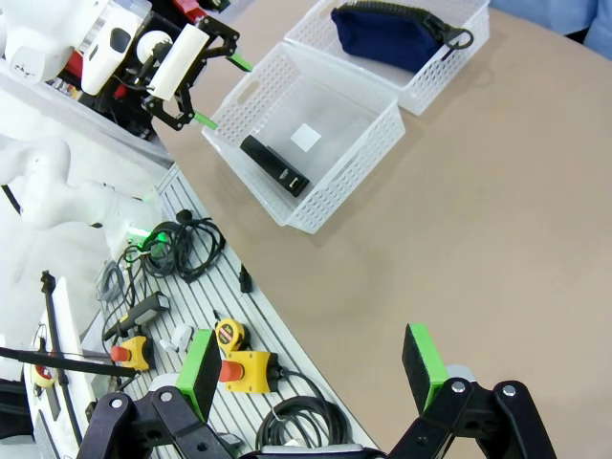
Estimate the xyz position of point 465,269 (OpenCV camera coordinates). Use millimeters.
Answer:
(177, 37, 358)

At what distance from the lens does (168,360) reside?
0.746 m

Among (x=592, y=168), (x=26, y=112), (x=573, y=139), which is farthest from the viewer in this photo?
(x=26, y=112)

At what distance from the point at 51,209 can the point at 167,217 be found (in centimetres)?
33.8

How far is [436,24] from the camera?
374mm

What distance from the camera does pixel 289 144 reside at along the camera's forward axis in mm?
555

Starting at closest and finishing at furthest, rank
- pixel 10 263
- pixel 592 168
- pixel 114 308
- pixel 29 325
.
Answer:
pixel 592 168 → pixel 114 308 → pixel 10 263 → pixel 29 325

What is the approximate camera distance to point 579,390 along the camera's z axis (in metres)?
0.250

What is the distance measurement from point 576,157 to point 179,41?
1.478 ft

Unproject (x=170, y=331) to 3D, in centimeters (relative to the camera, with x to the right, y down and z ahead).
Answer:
(-32.3, 22.8, 76.9)

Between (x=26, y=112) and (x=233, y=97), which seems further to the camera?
(x=26, y=112)

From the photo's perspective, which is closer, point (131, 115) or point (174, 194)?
point (174, 194)

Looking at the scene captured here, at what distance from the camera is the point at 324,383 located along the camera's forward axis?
540 mm

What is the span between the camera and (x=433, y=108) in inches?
17.25

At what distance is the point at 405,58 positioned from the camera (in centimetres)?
45.0

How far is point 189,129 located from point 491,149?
2.071 ft

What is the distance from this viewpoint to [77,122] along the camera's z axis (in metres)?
1.534

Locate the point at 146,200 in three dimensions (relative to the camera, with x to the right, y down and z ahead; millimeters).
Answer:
(-455, -102, 922)

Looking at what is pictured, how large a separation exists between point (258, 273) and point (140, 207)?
21.04 inches

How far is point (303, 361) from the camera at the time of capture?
0.574 metres

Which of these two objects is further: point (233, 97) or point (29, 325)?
point (29, 325)

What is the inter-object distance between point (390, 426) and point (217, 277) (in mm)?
509

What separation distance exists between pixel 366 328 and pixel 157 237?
0.665m
